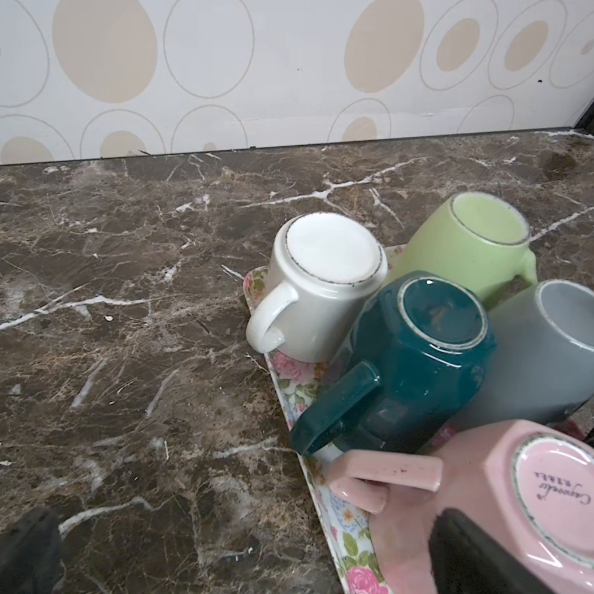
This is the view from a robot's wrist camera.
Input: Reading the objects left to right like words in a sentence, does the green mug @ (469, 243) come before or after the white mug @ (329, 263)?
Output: after
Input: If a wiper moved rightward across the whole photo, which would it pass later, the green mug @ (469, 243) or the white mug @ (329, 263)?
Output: the green mug
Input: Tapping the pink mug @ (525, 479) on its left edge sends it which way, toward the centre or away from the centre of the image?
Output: away from the centre
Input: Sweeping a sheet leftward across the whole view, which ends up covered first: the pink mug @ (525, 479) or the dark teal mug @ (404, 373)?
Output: the pink mug
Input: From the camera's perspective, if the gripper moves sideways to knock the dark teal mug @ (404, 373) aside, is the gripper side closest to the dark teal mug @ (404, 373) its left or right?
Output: right
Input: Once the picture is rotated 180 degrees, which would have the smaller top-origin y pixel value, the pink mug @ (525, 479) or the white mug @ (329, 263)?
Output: the pink mug
